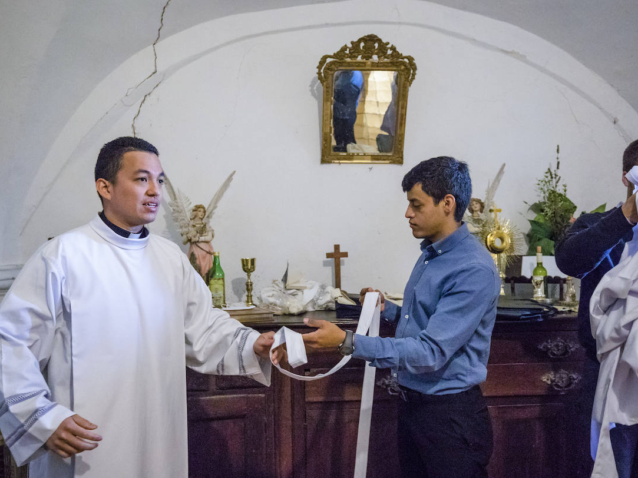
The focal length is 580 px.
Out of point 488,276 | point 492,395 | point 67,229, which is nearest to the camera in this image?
point 488,276

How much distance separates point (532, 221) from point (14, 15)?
365 cm

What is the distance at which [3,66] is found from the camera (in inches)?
137

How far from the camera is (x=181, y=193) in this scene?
4.09 meters

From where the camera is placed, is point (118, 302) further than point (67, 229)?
No

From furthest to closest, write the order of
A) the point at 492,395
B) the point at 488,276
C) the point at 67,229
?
the point at 67,229 > the point at 492,395 > the point at 488,276

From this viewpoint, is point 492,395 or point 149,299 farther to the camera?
point 492,395

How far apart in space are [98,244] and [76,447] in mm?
823

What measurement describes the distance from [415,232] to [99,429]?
4.97 ft

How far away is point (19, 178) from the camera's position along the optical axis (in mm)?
3894

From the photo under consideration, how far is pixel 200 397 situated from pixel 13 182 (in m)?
1.97

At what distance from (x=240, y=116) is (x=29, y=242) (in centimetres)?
172

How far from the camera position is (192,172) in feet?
13.6

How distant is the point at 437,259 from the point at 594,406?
3.17ft

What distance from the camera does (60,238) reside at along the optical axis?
236cm

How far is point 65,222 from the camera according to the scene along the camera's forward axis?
405 cm

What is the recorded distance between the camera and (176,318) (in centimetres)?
258

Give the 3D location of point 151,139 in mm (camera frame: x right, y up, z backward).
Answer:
(-1191, 707, -4116)

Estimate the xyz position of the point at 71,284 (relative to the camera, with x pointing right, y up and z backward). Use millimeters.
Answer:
(-976, -180, -2283)

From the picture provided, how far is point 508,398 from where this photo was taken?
11.0 feet

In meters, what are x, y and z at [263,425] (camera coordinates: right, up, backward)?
(-0.31, -1.05, -3.27)

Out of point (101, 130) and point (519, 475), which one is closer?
point (519, 475)

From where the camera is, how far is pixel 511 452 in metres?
3.33
